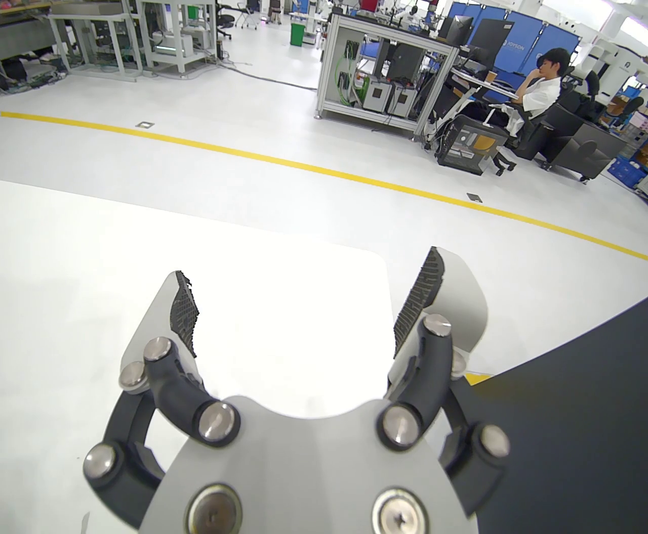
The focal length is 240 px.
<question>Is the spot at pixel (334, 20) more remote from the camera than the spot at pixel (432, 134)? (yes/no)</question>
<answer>No.</answer>
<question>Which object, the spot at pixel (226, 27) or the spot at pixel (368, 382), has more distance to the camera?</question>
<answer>spot at pixel (226, 27)</answer>
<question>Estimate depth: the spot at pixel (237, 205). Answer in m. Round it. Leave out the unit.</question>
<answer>1.5</answer>
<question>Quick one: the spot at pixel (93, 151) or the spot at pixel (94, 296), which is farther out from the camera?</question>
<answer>spot at pixel (93, 151)</answer>
